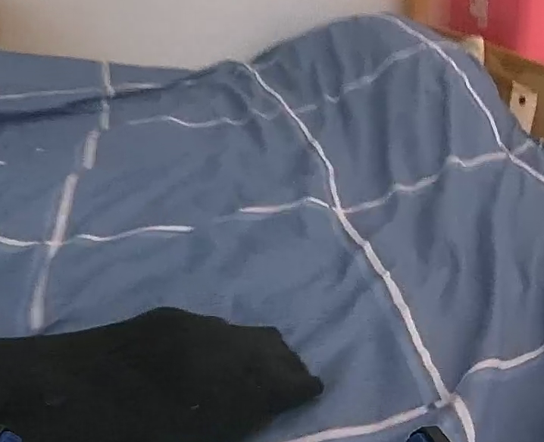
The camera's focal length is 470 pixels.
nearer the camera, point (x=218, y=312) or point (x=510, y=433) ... point (x=510, y=433)
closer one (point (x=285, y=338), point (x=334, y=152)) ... point (x=285, y=338)
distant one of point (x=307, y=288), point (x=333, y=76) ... point (x=333, y=76)
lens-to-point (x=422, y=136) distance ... 650 mm
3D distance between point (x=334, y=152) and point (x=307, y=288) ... 294 mm
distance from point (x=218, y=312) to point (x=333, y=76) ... 613 mm
